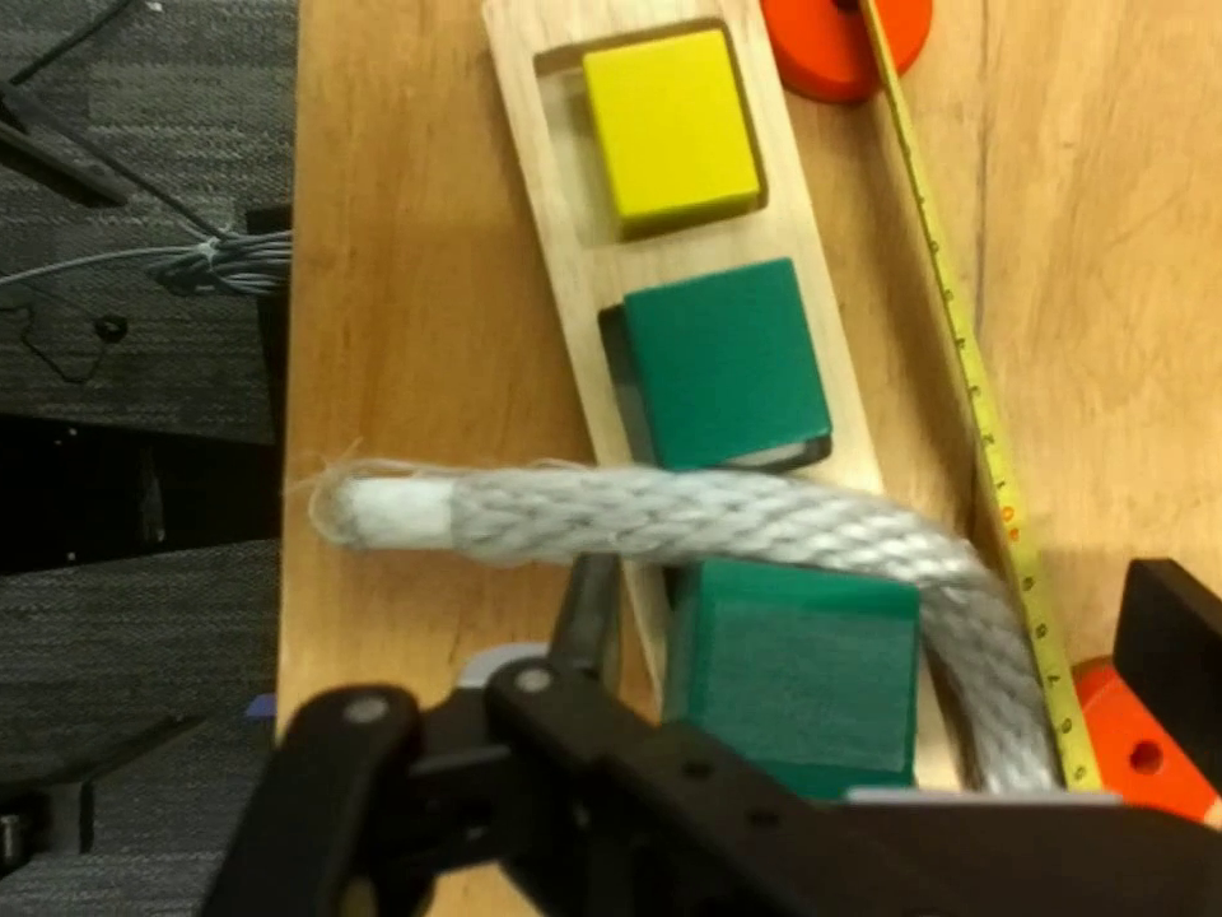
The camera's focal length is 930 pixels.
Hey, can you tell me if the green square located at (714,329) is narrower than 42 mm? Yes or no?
Yes.
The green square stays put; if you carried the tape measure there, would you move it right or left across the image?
Left.
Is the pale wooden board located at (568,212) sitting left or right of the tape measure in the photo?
Left.
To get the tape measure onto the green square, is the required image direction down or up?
Up.
